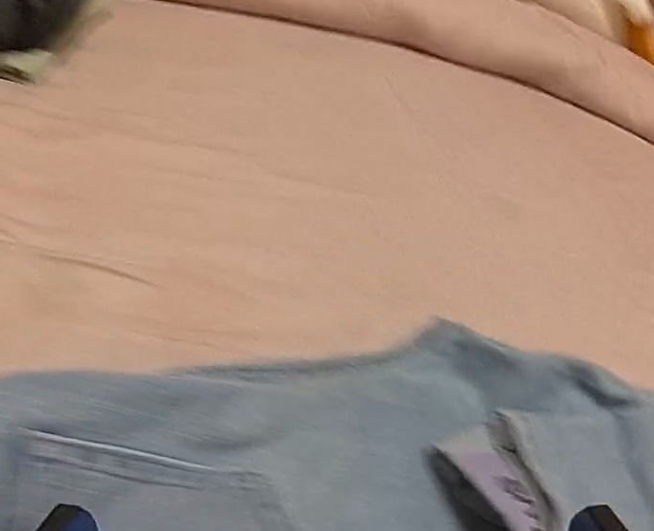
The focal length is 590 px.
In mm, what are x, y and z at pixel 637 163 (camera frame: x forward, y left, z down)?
(624, -369, -133)

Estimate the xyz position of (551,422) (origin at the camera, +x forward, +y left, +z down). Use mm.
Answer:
(252, -106, 71)

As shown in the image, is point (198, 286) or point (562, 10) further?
point (562, 10)

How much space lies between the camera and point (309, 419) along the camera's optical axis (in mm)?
226

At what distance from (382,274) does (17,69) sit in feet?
1.024

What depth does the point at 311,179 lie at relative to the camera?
0.381 meters

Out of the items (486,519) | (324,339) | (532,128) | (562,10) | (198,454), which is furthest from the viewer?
(562,10)

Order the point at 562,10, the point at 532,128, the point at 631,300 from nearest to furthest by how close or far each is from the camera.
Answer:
the point at 631,300 → the point at 532,128 → the point at 562,10

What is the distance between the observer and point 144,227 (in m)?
0.302

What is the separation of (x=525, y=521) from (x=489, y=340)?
10.9 centimetres

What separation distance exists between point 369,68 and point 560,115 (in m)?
0.250

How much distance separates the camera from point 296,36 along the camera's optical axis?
0.578 metres

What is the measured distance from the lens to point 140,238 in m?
0.294

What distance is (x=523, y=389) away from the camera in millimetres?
264

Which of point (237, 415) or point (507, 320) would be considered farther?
point (507, 320)

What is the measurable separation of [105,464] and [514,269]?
0.289 metres

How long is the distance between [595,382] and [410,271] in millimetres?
123

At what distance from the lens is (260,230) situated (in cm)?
32.6

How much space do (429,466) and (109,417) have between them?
131 millimetres

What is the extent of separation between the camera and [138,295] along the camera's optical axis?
0.872 ft

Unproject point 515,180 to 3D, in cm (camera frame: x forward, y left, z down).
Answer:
(47.5, -15.9, -7.6)

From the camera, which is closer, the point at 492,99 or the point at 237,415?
the point at 237,415

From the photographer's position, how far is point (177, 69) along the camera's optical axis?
1.488ft
